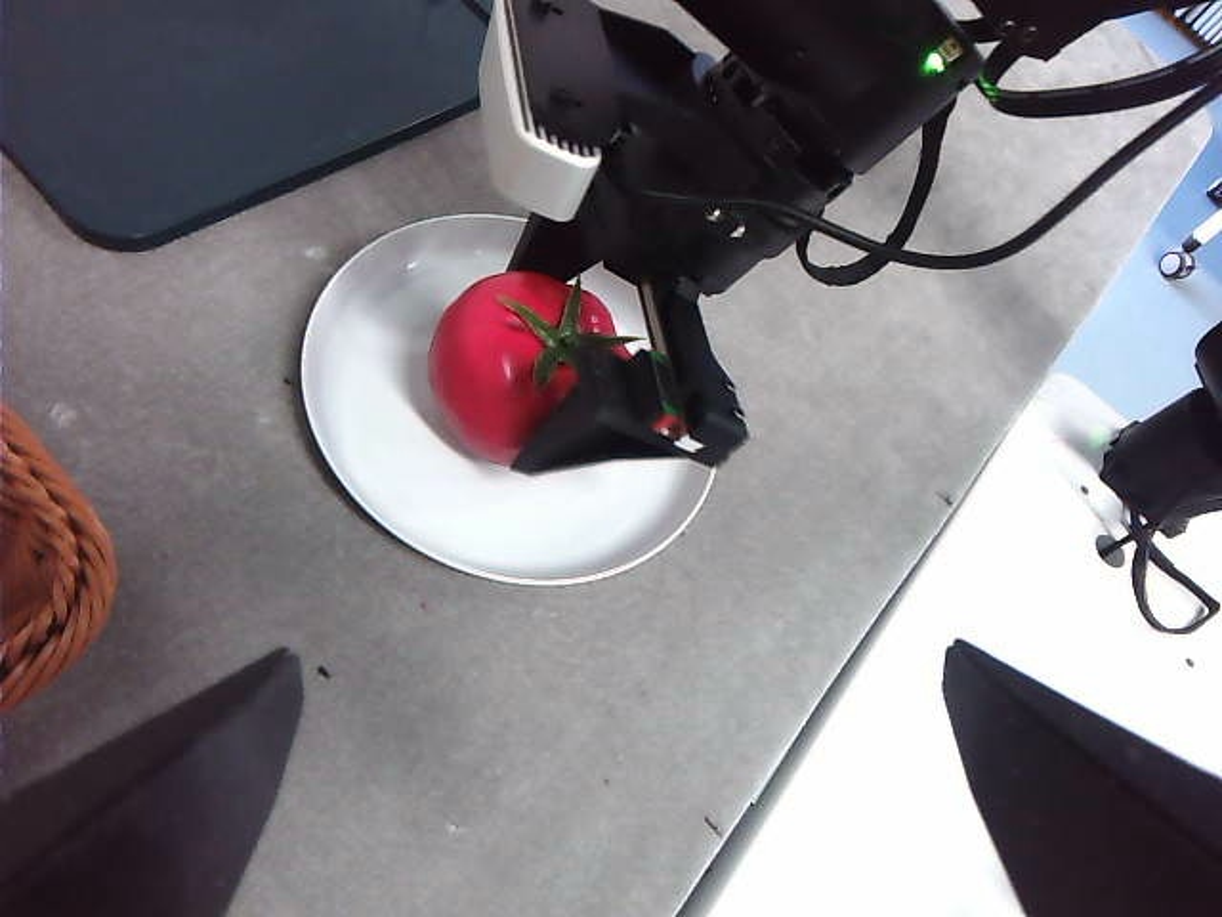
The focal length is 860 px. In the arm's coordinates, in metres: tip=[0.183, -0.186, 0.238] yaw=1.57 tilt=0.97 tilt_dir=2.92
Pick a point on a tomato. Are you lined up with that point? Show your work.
Tomato: at (487, 365)
Where the gripper would land if it went straight down: (444, 881)
Error right in the picture ~ -0.010 m, after correcting for the viewing angle (in raw pixels, the point is right of the landing spot)
Error up in the picture ~ 0.166 m
Picture right, in the arm's axes = (cos(yaw), sin(yaw)) = (cos(1.57), sin(1.57)) = (0.001, 1.000)
Picture up, in the arm's axes = (-sin(yaw), cos(yaw)) = (-1.000, 0.001)
Move = error right * picture right + error up * picture up = -0.010 * (0.001, 1.000) + 0.166 * (-1.000, 0.001) = (-0.166, -0.010) m
Target = tip + move = (0.183, -0.186) + (-0.166, -0.010) = (0.017, -0.196) m
Length of the move = sqrt((-0.166)**2 + (-0.010)**2) = 0.166 m
Lined up (within 0.02 m)? 0.166 >= 0.02, so no
